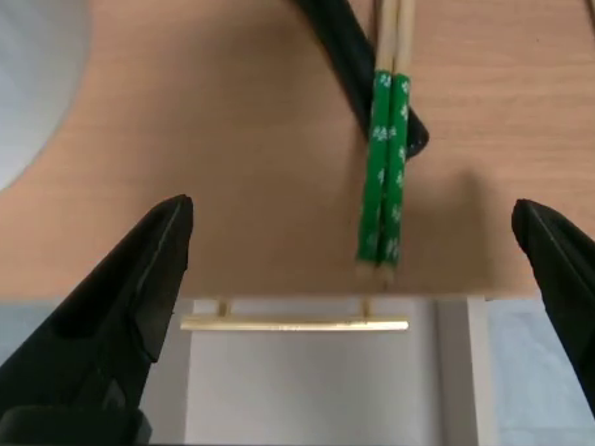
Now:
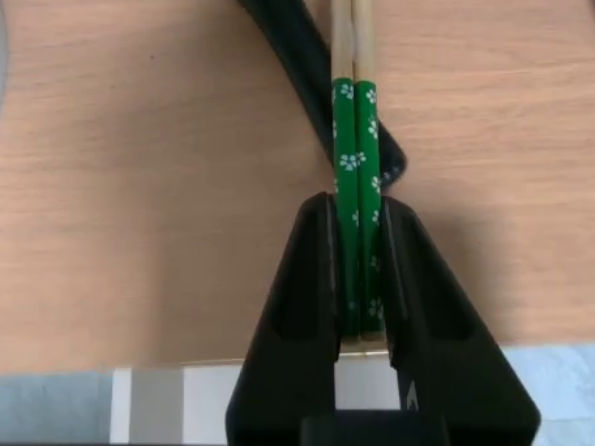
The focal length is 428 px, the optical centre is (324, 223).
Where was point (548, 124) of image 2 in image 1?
[547, 114]
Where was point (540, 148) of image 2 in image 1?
[540, 133]
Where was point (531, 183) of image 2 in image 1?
[530, 162]
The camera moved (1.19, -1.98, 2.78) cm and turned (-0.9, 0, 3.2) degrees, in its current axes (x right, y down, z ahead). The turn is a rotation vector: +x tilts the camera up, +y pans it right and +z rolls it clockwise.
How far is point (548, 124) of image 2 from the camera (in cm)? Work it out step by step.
Same point in image 1: (547, 114)
Lens distortion: small
With the camera's turn undone = (547, 114) rotated by (0.9, 0, -3.2) degrees = (541, 94)
Disparity in y = 94 - 124 = -30 px
Pixels from centre = 94 - 223 = -129 px
Depth = (focal length * move down - pixels from centre * move ahead) / disparity = (428 * (-1.98) - (-129) * 2.78) / (-30) = (-847.44 - (-358.62)) / (-30) = -488.82 / (-30) = 16.3 cm
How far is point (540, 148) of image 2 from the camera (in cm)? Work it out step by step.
Same point in image 1: (540, 133)
Lens distortion: small
With the camera's turn undone = (540, 133) rotated by (0.9, 0, -3.2) degrees = (535, 114)
Disparity in y = 114 - 148 = -34 px
Pixels from centre = 114 - 223 = -109 px
Depth = (focal length * move down - pixels from centre * move ahead) / disparity = (428 * (-1.98) - (-109) * 2.78) / (-34) = (-847.44 - (-303.02)) / (-34) = -544.42 / (-34) = 16.0 cm
